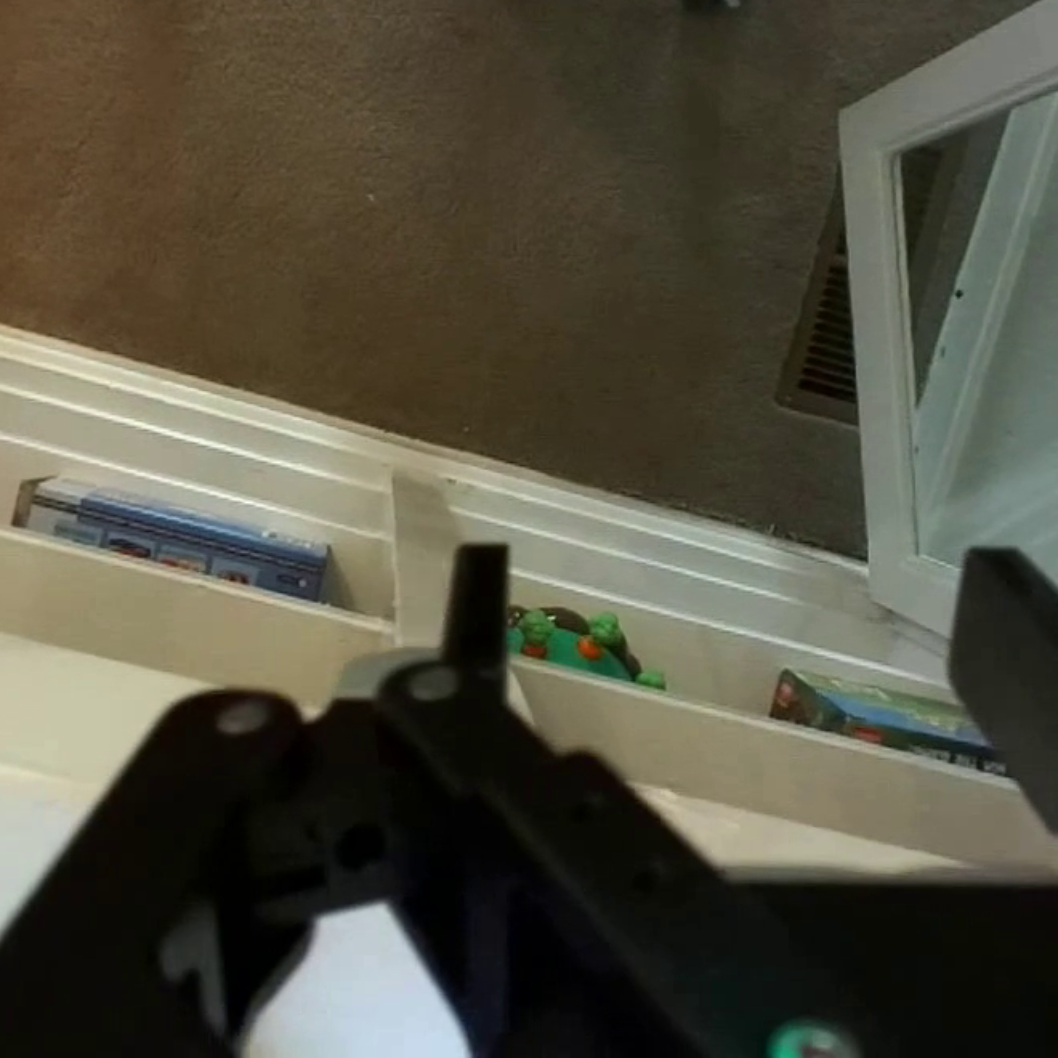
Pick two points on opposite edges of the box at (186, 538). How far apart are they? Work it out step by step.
Physical size ≈ 20.2 cm
Edge pixels: (17, 496), (325, 573)
Size in pixels = √((325 − 17)² + (573 − 496)²) = 317 px
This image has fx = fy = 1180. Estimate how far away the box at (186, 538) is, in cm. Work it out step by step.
Distance from the camera = focal length × physical size / size in pixels = 1180 × 20.2 / 317 = 75.2 cm
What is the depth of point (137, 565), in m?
0.557
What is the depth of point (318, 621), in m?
0.557
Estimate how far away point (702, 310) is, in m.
1.247
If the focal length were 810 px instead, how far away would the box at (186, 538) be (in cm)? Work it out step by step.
Distance from the camera = focal length × physical size / size in pixels = 810 × 20.2 / 317 = 51.6 cm
